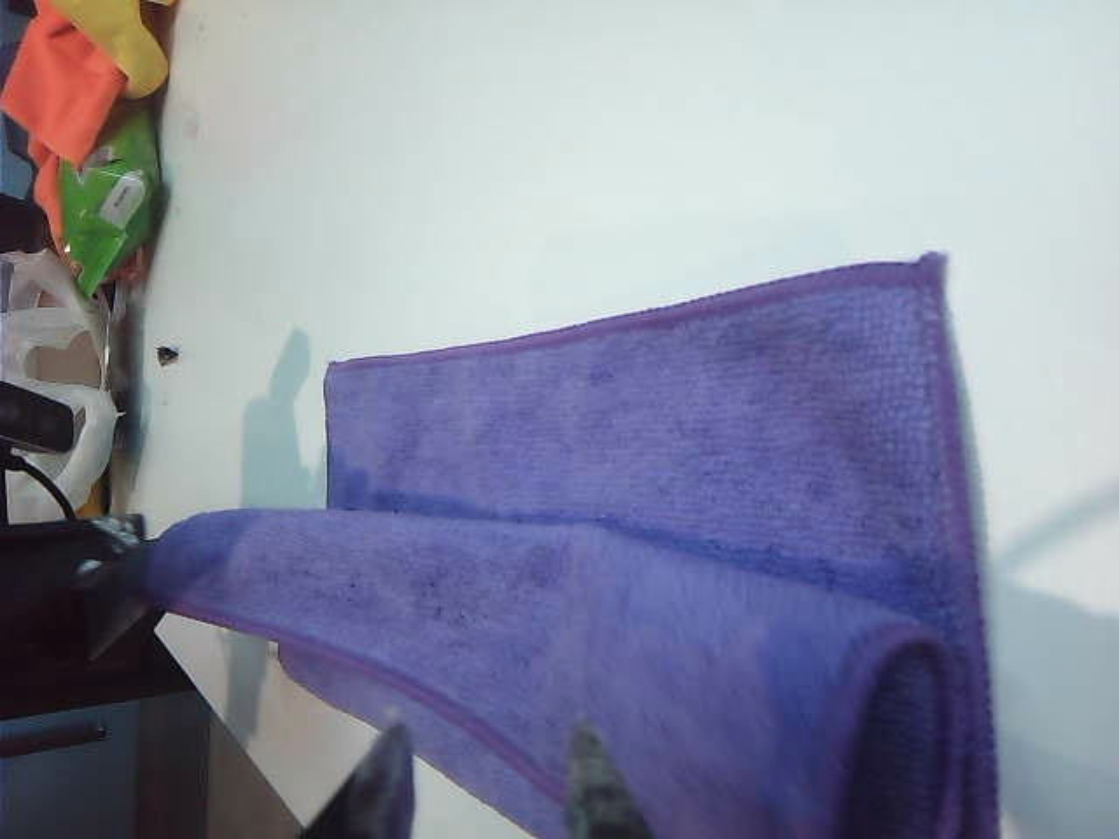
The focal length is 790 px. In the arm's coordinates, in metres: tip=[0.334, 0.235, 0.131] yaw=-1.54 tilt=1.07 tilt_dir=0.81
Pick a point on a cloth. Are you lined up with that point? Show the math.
Cloth: pixel (677, 525)
Spot straight below the gripper: (854, 668)
Error right in the picture ≈ -0.057 m
Error up in the picture ≈ 0.023 m
Picture right, in the arm's axes = (cos(yaw), sin(yaw)) = (cos(-1.54), sin(-1.54)) = (0.031, -1.000)
Picture up, in the arm's axes = (-sin(yaw), cos(yaw)) = (1.000, 0.031)
Move = error right × picture right + error up × picture up = -0.057 × (0.031, -1.000) + 0.023 × (1.000, 0.031) = (0.021, 0.058) m
Target = tip + move = (0.334, 0.235) + (0.021, 0.058) = (0.355, 0.293) m
Length of the move = √(0.021² + 0.058²) = 0.062 m
Lined up (within 0.02 m)? 0.062 ≥ 0.02, so no
